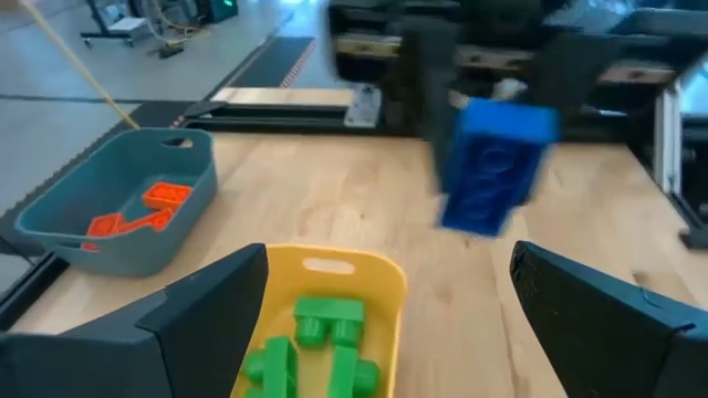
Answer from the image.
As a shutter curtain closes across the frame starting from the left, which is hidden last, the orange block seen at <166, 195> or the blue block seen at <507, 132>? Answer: the blue block
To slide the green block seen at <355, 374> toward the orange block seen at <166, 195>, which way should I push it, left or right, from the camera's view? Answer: left
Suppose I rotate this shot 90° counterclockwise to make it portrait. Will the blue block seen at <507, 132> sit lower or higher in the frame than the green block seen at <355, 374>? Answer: higher
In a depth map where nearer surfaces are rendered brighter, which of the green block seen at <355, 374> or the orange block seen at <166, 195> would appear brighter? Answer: the green block
